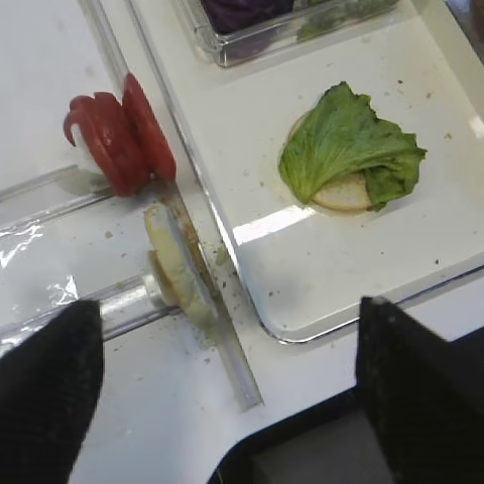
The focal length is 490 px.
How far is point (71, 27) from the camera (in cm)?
42.9
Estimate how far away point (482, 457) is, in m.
0.066
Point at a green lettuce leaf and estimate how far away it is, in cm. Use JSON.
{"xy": [341, 140], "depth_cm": 37.5}
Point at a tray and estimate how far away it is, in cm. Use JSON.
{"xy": [308, 262], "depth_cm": 37.9}
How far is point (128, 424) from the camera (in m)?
0.344
